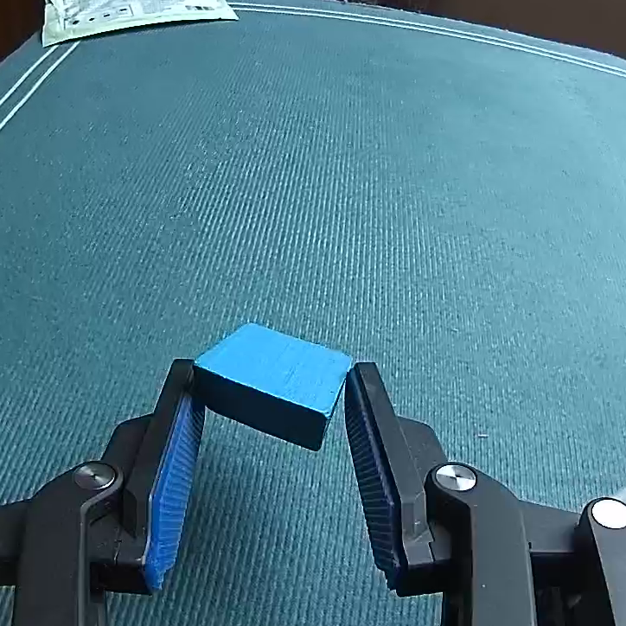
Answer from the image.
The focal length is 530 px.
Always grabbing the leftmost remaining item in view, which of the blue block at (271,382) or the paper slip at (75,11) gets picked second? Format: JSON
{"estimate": "the blue block"}
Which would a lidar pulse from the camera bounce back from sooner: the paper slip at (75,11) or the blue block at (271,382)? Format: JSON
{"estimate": "the blue block"}
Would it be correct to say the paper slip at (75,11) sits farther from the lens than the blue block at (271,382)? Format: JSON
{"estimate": "yes"}
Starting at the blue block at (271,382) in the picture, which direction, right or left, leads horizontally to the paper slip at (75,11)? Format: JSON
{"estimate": "left"}
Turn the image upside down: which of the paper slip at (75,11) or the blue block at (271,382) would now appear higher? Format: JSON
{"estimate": "the blue block"}
